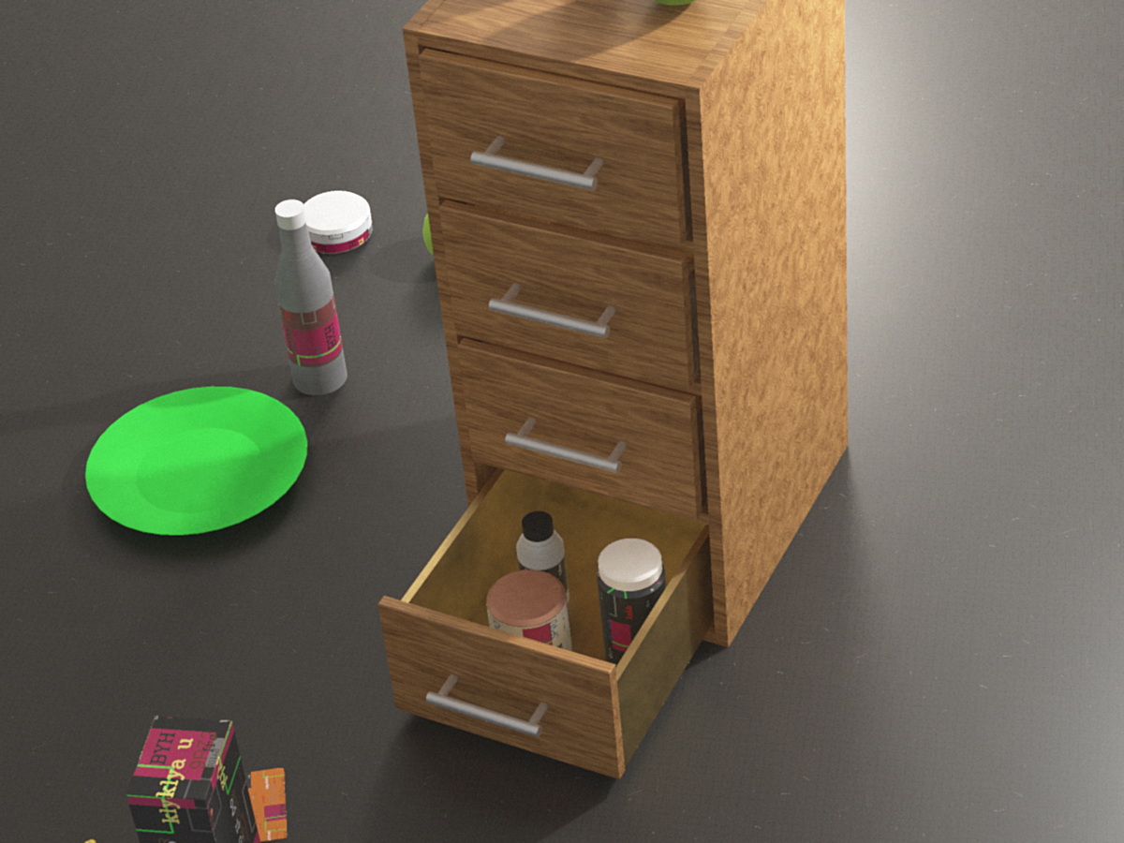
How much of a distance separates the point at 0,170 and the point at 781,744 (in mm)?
1359

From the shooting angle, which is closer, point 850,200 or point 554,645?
point 554,645

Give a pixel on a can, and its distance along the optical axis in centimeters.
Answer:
[337,222], 300.7 centimeters

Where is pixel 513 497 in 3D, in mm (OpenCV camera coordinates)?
(-48, 75, 2552)

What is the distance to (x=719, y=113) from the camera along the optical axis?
2125mm

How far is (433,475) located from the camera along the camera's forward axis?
271.1 centimetres

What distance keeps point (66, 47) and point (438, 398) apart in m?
0.928

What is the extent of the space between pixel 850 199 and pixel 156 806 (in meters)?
1.231

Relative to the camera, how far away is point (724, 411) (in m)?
2.313

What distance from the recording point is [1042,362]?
2773mm

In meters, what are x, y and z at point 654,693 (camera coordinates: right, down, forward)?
(0.085, 0.252, 2.389)

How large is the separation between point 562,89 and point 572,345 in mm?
275

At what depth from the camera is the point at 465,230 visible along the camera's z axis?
2.275 meters

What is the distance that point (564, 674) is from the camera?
229.2cm

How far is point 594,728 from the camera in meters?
2.321

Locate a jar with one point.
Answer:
[627, 592]

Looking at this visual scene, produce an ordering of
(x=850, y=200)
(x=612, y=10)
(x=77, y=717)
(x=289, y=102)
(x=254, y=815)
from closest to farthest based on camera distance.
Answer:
(x=612, y=10) → (x=254, y=815) → (x=77, y=717) → (x=850, y=200) → (x=289, y=102)

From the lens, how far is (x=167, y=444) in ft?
9.108

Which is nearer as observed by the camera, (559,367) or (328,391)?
(559,367)
